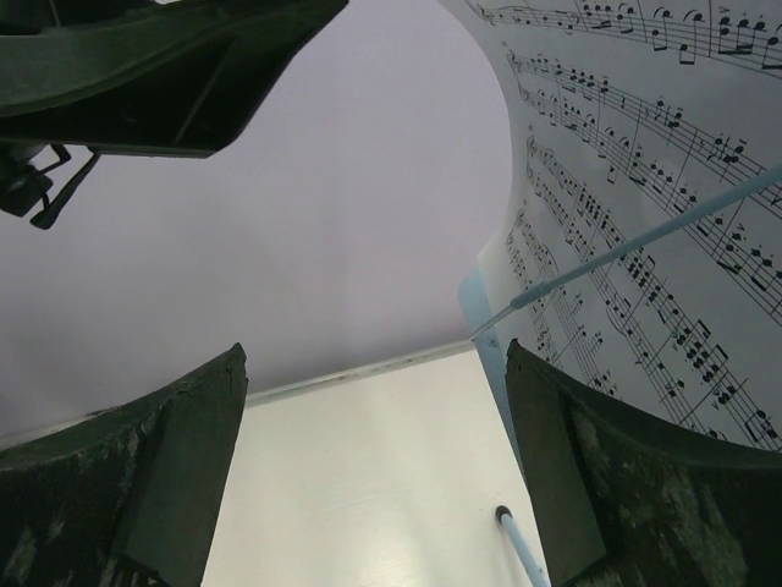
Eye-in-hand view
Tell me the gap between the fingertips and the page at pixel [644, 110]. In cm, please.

approx. 11.5 cm

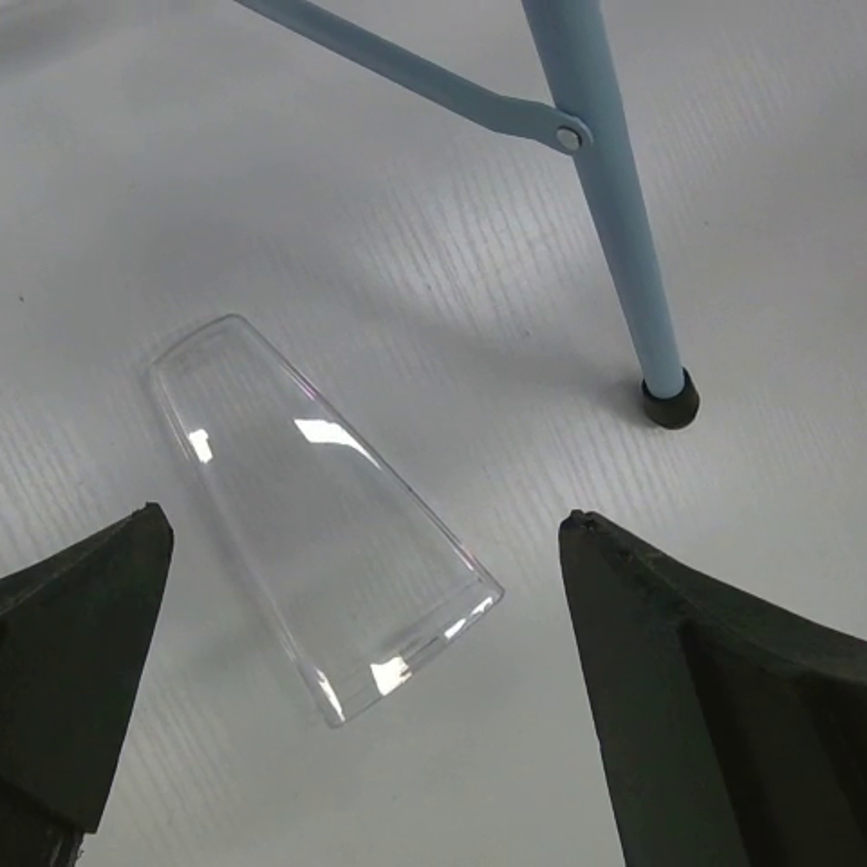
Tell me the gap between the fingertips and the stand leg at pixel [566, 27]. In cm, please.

approx. 10.6 cm

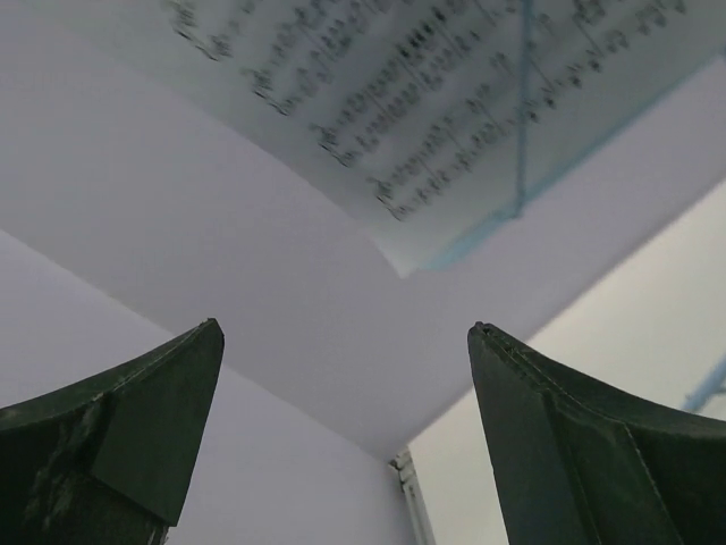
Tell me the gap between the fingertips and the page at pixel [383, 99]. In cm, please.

approx. 12.4 cm

